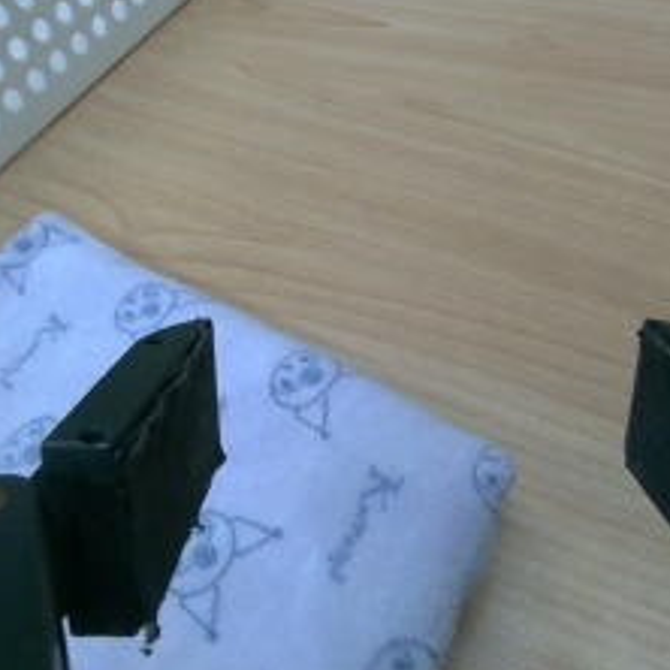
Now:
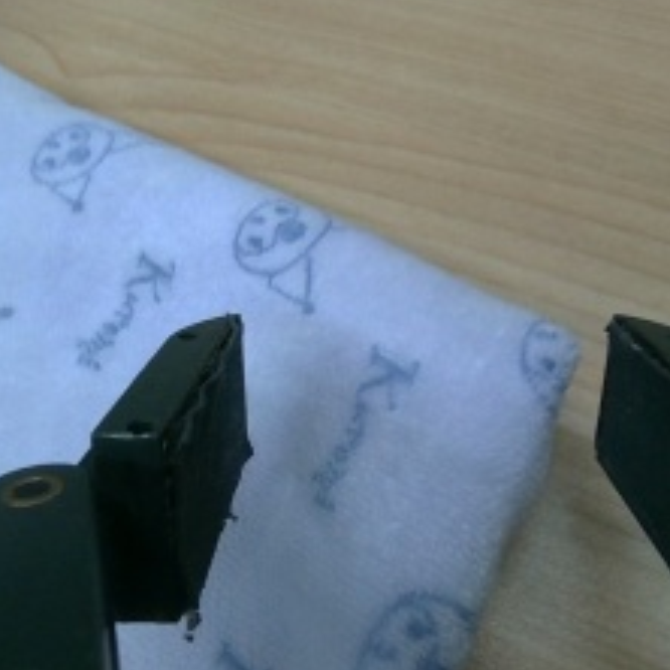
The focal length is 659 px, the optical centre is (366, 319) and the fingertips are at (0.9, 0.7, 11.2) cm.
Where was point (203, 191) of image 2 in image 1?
[246, 343]
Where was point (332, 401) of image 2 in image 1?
[342, 503]
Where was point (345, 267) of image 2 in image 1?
[352, 404]
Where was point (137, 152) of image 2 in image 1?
[195, 308]
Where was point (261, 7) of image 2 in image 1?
[283, 180]
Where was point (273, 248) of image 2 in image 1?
[299, 389]
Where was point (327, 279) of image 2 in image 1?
[338, 413]
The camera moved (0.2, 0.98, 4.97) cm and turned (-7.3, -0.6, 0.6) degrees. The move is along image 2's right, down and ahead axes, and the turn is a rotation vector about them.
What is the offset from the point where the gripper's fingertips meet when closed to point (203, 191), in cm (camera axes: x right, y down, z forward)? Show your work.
In image 1: (246, 343)
Lens distortion: small
With the camera's turn undone = (246, 343) rotated by (7.3, 0.6, -0.6) degrees = (253, 260)
Shift in y = 260 - 191 = 69 px
Pixels from centre = 260 - 319 = -59 px
Depth = (focal length * move down - pixels from centre * move ahead) / shift = (659 * 0.98 - (-59) * 4.97) / 69 = (645.82 - (-293.23)) / 69 = 939.05 / 69 = 13.6 cm
Right of the camera = (x - centre x) * depth / focal length = (203 - 366) * 13.6 / 659 = -3.4 cm
Down from the camera = (y - centre y) * depth / focal length = (191 - 319) * 13.6 / 659 = -2.6 cm
Offset = (right, down, depth) - fingertips = (-3.4, -2.6, 13.6) - (0.9, 0.7, 11.2) = (-4.3, -3.3, 2.4) cm
If I closed now, would that point be between the fingertips? no
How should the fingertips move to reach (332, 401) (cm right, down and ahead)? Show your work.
In image 1: (342, 503)
Lens distortion: small
With the camera's turn undone = (342, 503) rotated by (7.3, 0.6, -0.6) degrees = (351, 415)
Shift in x = 351 - 332 = 19 px
Pixels from centre = 351 - 366 = -15 px
Depth = (focal length * move right - pixels from centre * move ahead) / shift = (659 * 0.2 - (-15) * 4.97) / 19 = (131.8 - (-74.55)) / 19 = 206.35 / 19 = 10.9 cm
Right of the camera = (x - centre x) * depth / focal length = (332 - 366) * 10.9 / 659 = -0.6 cm
Down from the camera = (y - centre y) * depth / focal length = (401 - 319) * 10.9 / 659 = 1.4 cm
Offset = (right, down, depth) - fingertips = (-0.6, 1.4, 10.9) - (0.9, 0.7, 11.2) = (-1.5, 0.7, -0.3) cm
If I closed now, would that point be between the fingertips? yes
